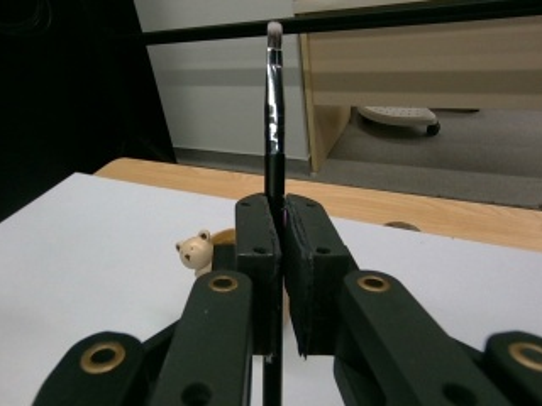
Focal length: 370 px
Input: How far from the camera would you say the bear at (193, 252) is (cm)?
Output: 27.5
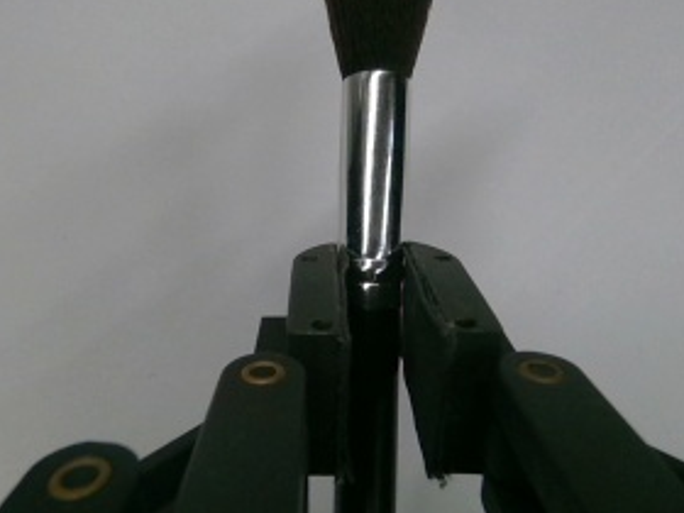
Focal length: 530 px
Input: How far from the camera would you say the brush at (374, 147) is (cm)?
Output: 9.1
